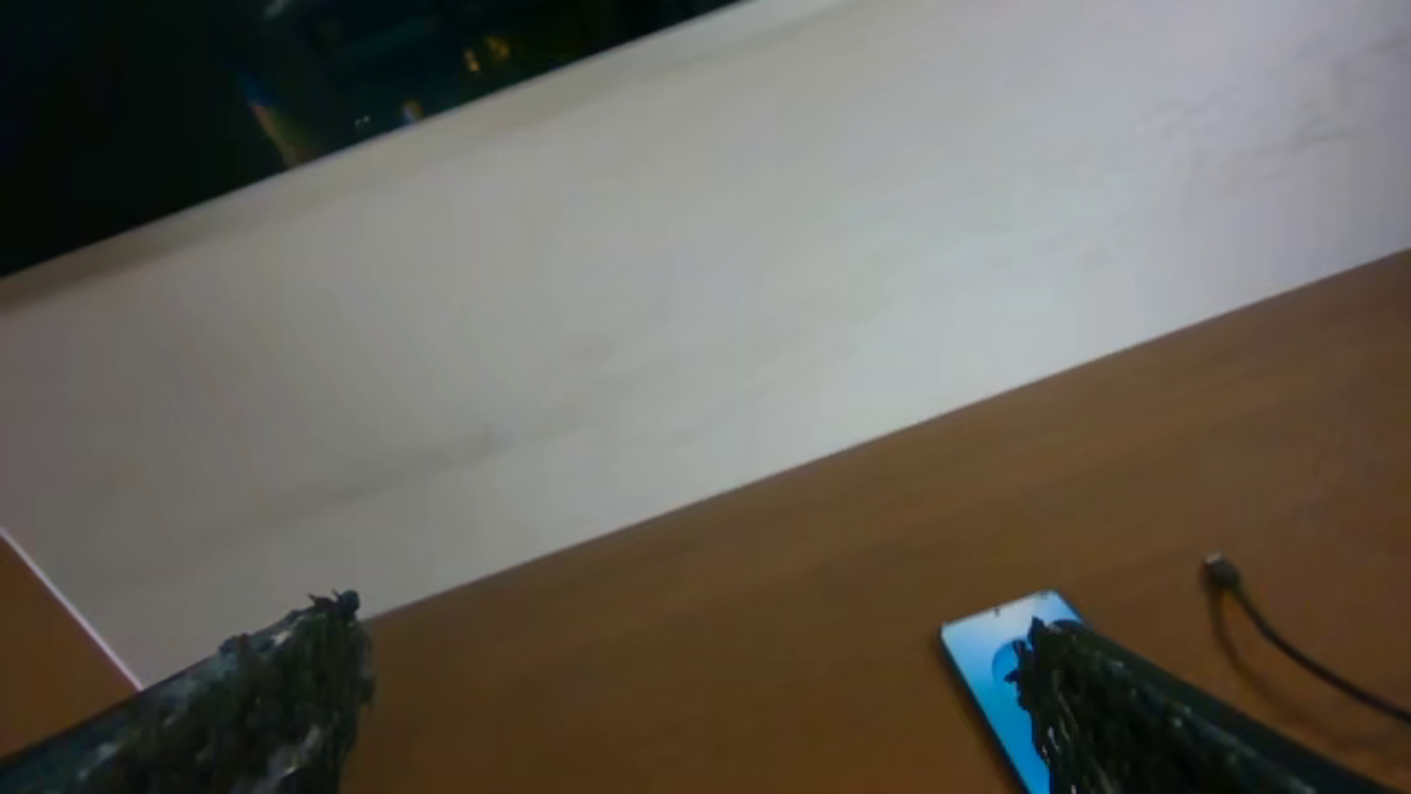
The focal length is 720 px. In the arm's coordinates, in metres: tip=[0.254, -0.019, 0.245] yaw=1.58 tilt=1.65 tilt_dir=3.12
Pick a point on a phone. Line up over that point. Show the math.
Phone: pixel (977, 638)
Spot straight below the gripper: below the image
Gap right in the image ≈ 0.077 m
Gap up in the image ≈ 0.254 m
Image right, in the arm's axes = (cos(yaw), sin(yaw)) = (cos(1.58), sin(1.58)) = (-0.009, 1.000)
Image up, in the arm's axes = (-sin(yaw), cos(yaw)) = (-1.000, -0.009)
Move = gap right × image right + gap up × image up = 0.077 × (-0.009, 1.000) + 0.254 × (-1.000, -0.009) = (-0.255, 0.075) m
New position = tip + move = (0.254, -0.019) + (-0.255, 0.075) = (-0.001, 0.056) m
Distance to move = √((-0.255)² + 0.075²) = 0.266 m
Lined up before the move (within 0.02 m)? 0.266 ≥ 0.02, so no
